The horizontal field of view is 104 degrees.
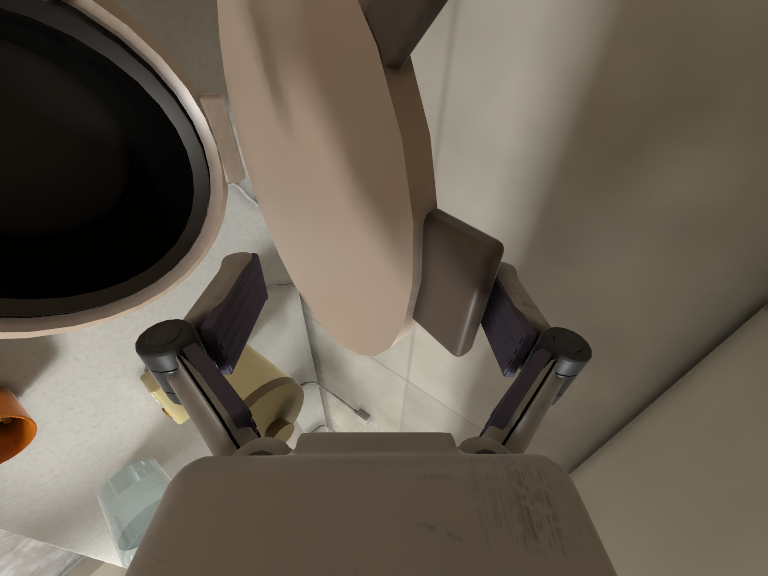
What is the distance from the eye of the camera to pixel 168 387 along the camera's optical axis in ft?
0.30

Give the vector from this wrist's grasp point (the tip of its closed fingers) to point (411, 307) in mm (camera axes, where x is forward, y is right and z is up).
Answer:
(9, 19, -14)

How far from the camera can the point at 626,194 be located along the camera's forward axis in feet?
0.83

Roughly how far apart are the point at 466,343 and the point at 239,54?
0.772 ft

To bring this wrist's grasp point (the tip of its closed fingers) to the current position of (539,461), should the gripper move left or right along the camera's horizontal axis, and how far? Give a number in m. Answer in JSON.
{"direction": "right", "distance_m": 0.033}

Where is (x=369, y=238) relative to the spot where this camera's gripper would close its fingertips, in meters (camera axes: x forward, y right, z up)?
(0.011, -0.002, 0.020)

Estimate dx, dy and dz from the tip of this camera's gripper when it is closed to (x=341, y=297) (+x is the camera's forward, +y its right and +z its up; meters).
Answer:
(0.076, -0.025, -0.011)

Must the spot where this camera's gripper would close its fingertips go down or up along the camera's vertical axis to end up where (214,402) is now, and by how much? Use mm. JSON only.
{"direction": "down", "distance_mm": 33}

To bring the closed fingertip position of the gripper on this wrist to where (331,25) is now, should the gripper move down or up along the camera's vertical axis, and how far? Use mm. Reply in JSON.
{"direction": "up", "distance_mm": 93}

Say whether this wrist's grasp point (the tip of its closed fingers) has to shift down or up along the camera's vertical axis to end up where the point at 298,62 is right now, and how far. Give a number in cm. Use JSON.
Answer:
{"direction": "up", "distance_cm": 10.2}

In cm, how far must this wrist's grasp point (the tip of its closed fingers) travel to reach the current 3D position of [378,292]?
2.6

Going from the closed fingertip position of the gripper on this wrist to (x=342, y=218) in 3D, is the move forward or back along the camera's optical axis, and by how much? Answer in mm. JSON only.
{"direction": "forward", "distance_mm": 27}

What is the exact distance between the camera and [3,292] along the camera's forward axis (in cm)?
22.4

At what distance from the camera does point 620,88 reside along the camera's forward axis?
223 millimetres

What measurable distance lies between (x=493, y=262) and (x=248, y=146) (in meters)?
0.26

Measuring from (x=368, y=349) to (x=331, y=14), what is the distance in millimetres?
172

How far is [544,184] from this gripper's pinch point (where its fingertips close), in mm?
238

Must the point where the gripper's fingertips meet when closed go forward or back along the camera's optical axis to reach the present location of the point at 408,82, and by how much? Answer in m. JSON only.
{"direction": "back", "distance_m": 0.032}

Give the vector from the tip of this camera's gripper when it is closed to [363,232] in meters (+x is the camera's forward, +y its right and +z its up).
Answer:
(0.014, -0.005, 0.023)

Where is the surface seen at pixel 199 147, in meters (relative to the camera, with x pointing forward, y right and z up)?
(0.274, -0.169, 0.129)
